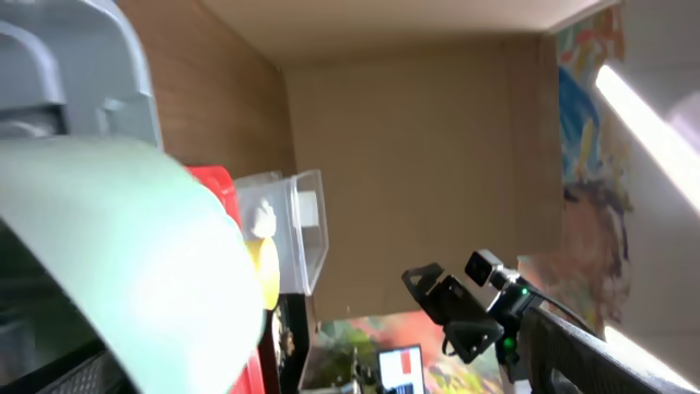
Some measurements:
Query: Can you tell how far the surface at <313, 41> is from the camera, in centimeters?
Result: around 76.1 centimeters
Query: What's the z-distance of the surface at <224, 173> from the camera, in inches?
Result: around 19.1 inches
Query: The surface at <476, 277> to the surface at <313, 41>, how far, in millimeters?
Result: around 579 millimeters
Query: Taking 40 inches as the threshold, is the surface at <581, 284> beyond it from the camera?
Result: yes
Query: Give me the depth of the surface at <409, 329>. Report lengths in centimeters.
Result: around 257.0 centimeters
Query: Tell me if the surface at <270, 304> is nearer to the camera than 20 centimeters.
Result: no
